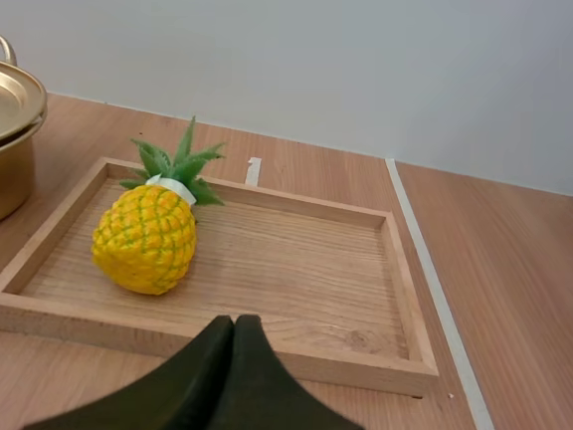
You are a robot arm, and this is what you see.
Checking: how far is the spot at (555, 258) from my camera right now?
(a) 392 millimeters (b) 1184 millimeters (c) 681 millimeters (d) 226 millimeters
a
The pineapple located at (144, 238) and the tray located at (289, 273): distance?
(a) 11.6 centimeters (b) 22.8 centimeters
a
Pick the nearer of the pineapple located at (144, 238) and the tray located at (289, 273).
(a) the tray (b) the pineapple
b
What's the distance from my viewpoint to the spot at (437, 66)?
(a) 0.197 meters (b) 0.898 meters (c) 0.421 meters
c
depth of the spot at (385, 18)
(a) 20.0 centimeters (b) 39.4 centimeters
b
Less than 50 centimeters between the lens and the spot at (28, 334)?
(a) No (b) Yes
b
